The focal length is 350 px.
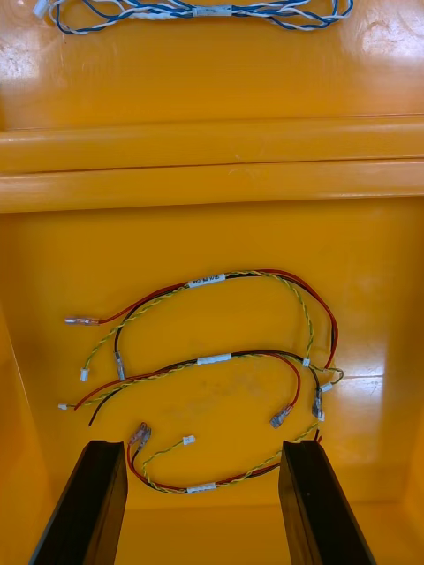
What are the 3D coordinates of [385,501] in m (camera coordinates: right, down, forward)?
(0.159, 0.193, 0.303)

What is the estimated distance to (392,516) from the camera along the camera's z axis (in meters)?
0.296

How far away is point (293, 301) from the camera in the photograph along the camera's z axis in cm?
22.9

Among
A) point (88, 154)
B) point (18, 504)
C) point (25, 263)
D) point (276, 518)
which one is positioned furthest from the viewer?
point (276, 518)

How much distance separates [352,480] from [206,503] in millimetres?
127

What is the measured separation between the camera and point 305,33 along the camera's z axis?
17.5cm

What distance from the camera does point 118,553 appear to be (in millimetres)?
274

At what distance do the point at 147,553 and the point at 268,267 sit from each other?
248 mm

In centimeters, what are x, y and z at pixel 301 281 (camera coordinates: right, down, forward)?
(6.3, -0.1, 22.5)

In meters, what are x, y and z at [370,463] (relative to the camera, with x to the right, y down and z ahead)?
(0.138, 0.151, 0.287)

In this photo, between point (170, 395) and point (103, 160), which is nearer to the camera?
point (103, 160)

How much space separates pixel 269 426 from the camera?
0.268 metres

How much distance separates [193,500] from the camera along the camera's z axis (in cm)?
29.6

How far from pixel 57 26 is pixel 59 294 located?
0.147 metres

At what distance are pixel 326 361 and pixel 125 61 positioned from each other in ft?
0.732

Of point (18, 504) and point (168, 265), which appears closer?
point (168, 265)

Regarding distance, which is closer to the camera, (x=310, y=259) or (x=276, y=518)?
(x=310, y=259)

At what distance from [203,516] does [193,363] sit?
0.156 meters

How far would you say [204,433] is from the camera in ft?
0.882

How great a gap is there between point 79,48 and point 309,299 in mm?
194

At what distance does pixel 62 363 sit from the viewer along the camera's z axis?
24.3 cm

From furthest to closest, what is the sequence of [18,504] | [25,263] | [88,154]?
[18,504] → [25,263] → [88,154]

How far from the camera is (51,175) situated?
138mm
